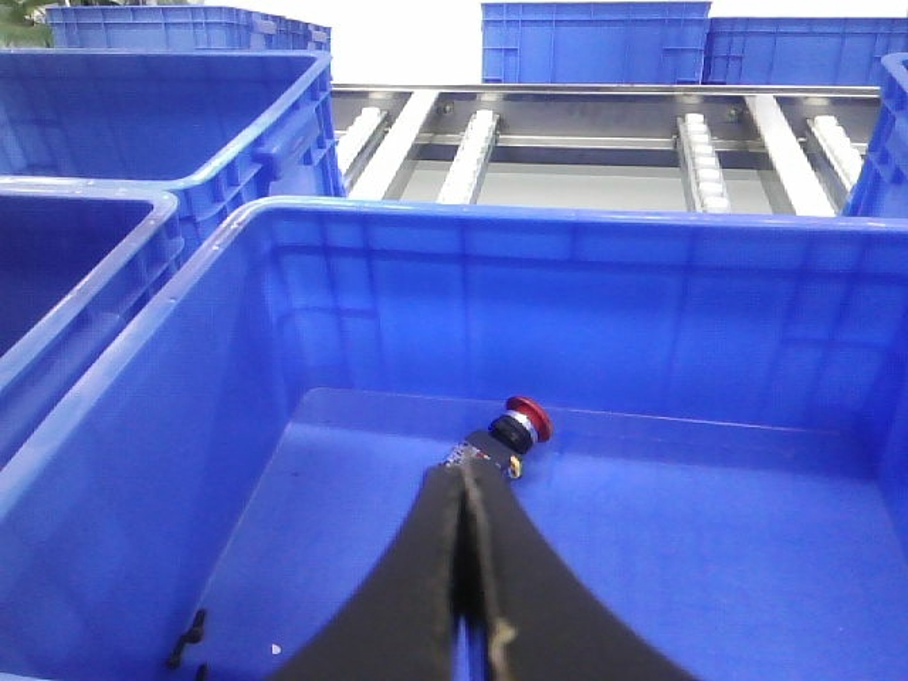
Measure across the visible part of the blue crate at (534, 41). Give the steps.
Real size ≈ 42.0 cm
Edges: (483, 42), (704, 42)
Apparent size = 704 - 483 = 221 px
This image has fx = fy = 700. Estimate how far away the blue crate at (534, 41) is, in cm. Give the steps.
Depth = focal length * real size / apparent size = 700 * 42.0 / 221 = 133.0 cm
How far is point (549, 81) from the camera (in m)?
1.403
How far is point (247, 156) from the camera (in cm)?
55.0
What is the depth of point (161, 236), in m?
0.443
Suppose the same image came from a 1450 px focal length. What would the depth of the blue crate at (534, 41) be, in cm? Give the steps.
Depth = focal length * real size / apparent size = 1450 * 42.0 / 221 = 275.6 cm
